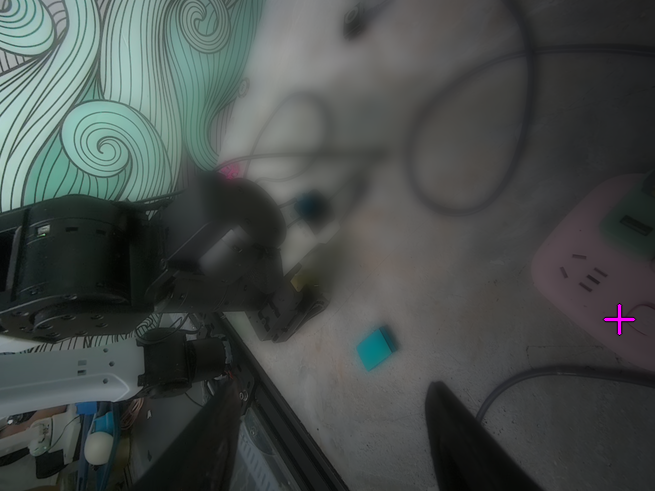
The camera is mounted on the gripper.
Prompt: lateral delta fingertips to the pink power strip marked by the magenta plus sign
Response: 18.4 centimetres right.

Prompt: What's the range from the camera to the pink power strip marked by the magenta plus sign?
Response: 18.2 centimetres.

